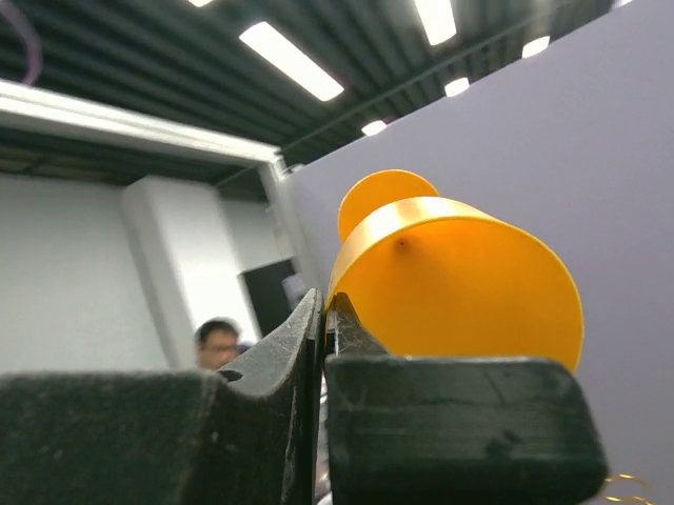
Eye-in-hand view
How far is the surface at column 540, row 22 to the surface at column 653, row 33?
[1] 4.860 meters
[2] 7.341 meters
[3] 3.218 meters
3
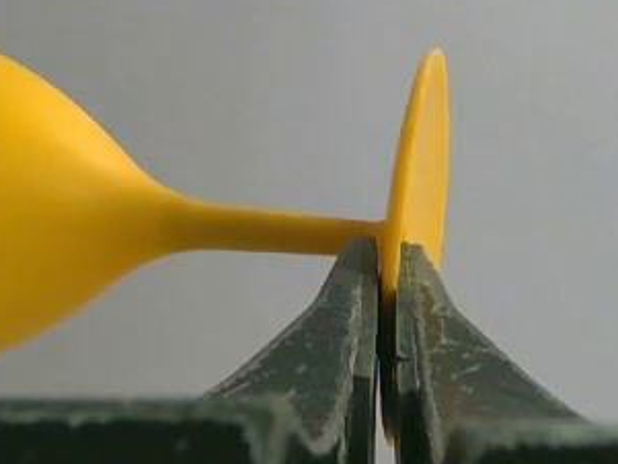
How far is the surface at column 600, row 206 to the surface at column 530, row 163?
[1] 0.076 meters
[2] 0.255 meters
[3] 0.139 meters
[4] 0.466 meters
1
